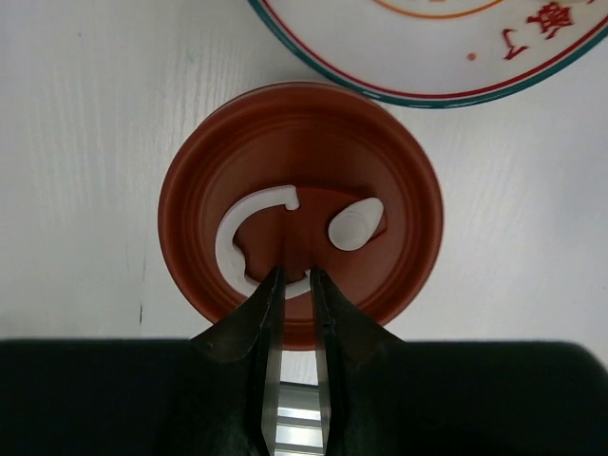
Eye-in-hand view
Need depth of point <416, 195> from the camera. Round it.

Roughly 6 in.

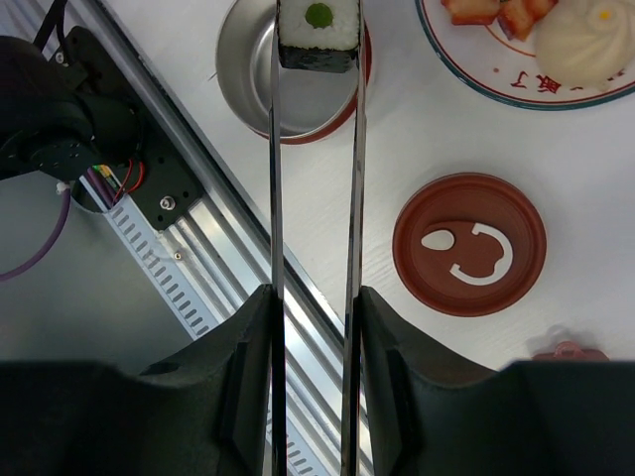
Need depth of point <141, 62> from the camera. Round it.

Roughly 15 in.

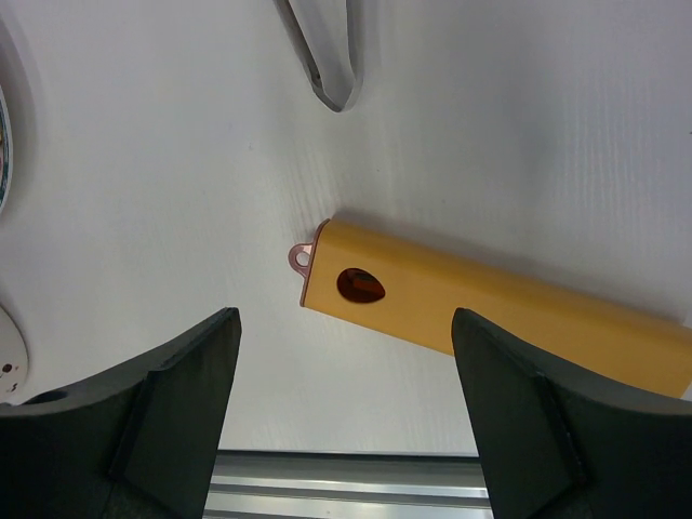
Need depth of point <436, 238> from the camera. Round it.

Roughly 9 in.

